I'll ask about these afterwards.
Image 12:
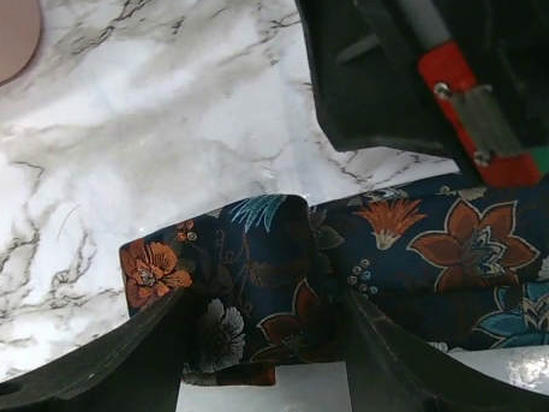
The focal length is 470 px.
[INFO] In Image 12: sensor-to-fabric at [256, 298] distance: 12.4 cm
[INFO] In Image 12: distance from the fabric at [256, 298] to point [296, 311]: 1.1 cm
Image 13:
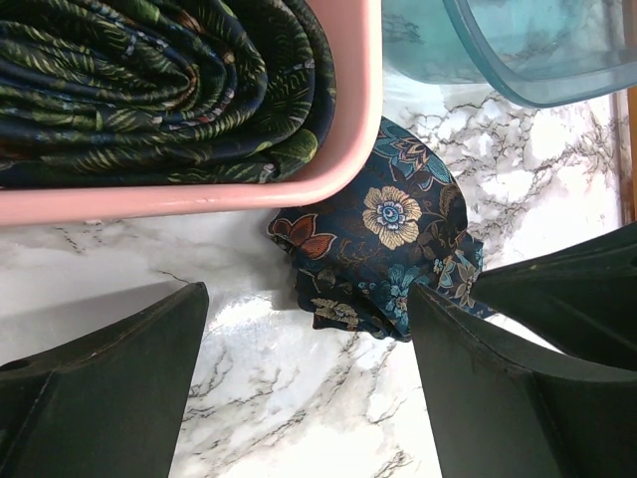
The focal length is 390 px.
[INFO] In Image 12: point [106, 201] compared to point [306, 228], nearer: Point [306, 228]
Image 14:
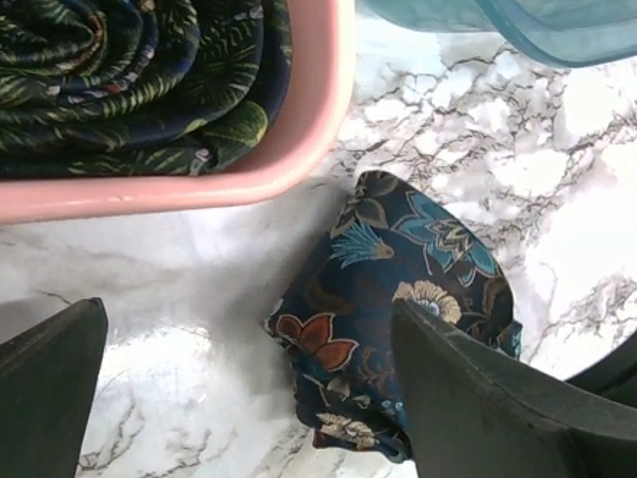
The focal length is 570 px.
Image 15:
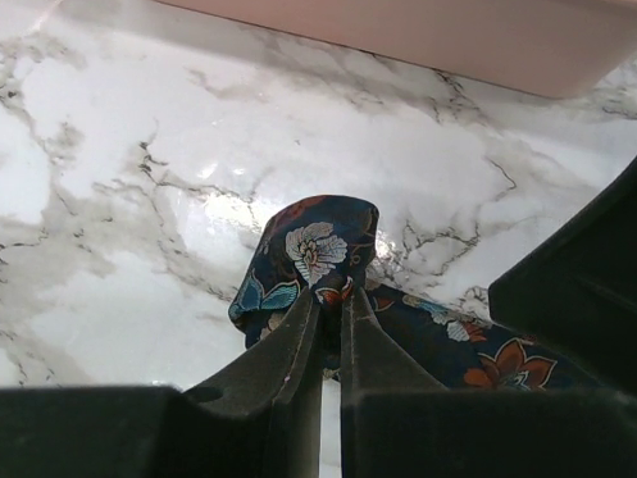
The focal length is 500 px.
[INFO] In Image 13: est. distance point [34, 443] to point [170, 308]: 5.6 cm
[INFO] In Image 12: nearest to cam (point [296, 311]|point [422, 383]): Point [422, 383]
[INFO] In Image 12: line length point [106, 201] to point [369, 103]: 12.5 cm
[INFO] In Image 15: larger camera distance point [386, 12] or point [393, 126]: Point [393, 126]
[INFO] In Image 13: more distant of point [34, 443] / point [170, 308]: Point [170, 308]
